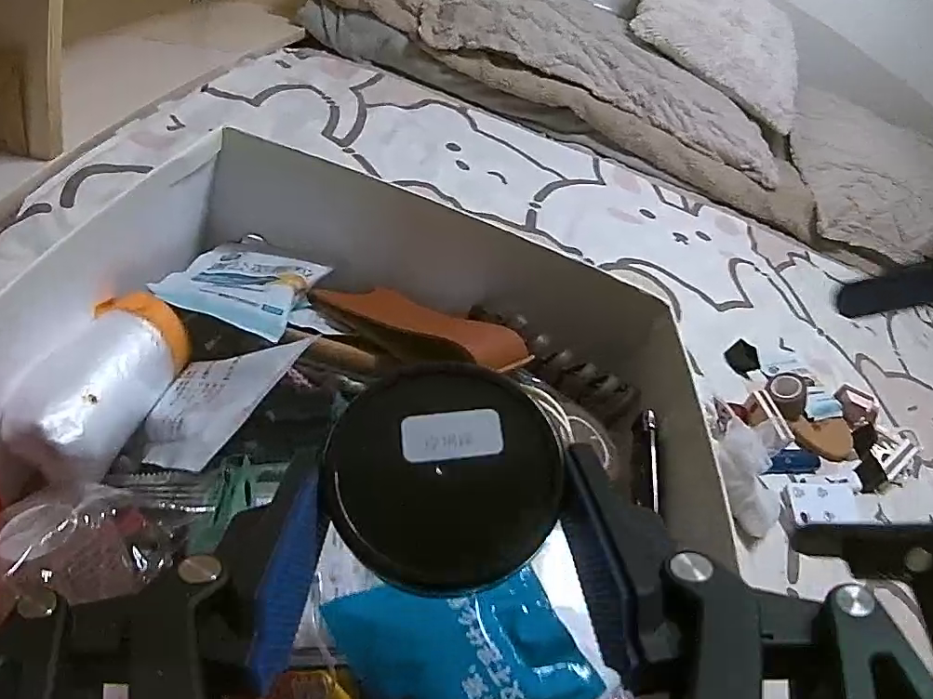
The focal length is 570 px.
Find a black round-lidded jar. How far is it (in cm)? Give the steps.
Position in the image: (442, 477)
Opposite edges: (349, 548), (537, 406)
Span in pixels = sqrt((537 - 349)**2 + (548 - 406)**2) = 236 px
Real span ~ 4.7 cm
Distance = focal length * real span / span in pixels = 570 * 4.7 / 236 = 11.4 cm
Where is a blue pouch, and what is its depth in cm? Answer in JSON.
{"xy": [474, 653], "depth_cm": 13.7}
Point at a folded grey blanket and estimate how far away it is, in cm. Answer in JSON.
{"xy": [586, 68], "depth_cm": 82.1}
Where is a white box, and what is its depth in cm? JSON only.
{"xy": [442, 217], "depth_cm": 28.8}
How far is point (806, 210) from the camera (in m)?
0.880
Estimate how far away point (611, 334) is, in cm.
30.7
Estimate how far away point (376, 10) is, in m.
0.798
